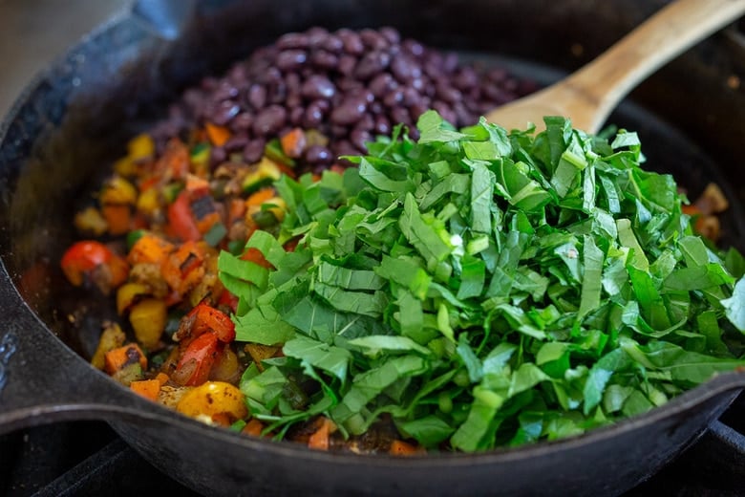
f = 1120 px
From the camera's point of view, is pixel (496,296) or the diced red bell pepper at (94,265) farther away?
diced red bell pepper at (94,265)
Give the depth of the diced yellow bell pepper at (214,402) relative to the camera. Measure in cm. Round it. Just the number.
33
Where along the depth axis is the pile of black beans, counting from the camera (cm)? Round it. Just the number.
43
